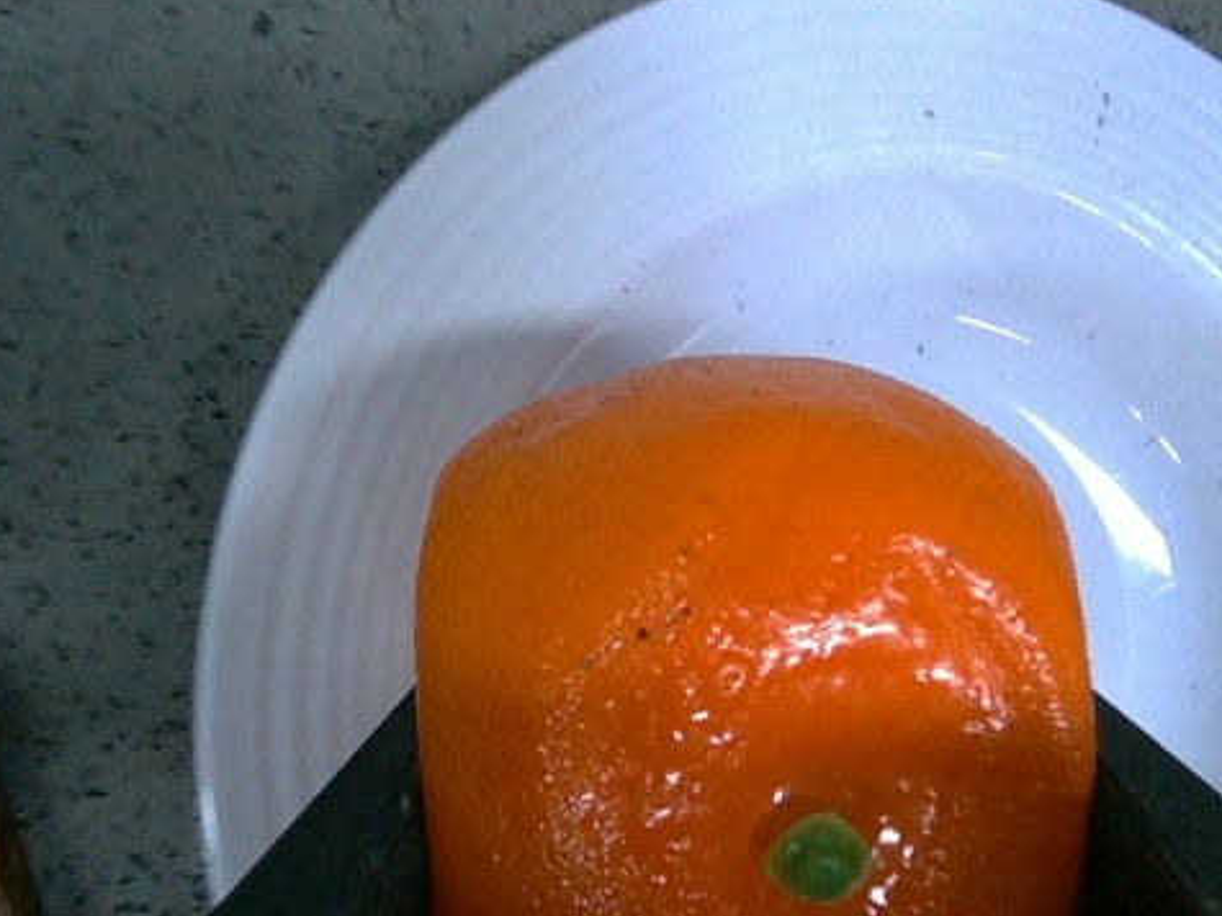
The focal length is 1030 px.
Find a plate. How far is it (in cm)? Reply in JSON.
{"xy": [950, 176], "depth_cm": 16.7}
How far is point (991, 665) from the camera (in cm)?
7.6
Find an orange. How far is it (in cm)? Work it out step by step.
Pixel: (757, 688)
Edges: (420, 729), (1092, 729)
Size in the image = 1092 - 420 = 672 px
Physical size: about 5.1 cm
Depth = focal length * physical size / size in the image = 1030 * 5.1 / 672 = 7.8 cm
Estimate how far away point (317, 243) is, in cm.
16.8
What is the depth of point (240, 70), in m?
0.17
